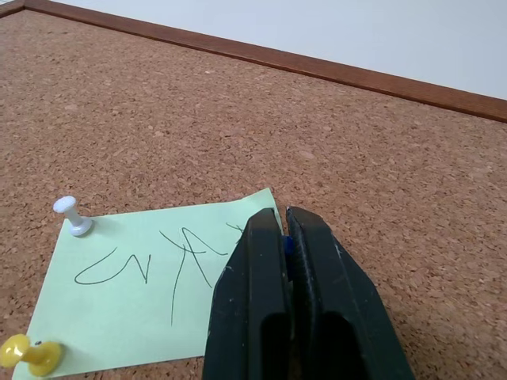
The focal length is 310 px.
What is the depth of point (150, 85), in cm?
16.9
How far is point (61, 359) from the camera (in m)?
0.081
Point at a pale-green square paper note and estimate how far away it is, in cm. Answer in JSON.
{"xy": [151, 297], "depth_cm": 9.2}
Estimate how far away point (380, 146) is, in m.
0.135
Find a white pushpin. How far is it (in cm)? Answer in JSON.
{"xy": [74, 218], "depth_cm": 10.1}
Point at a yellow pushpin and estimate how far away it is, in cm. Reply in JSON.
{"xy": [31, 353], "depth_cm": 7.2}
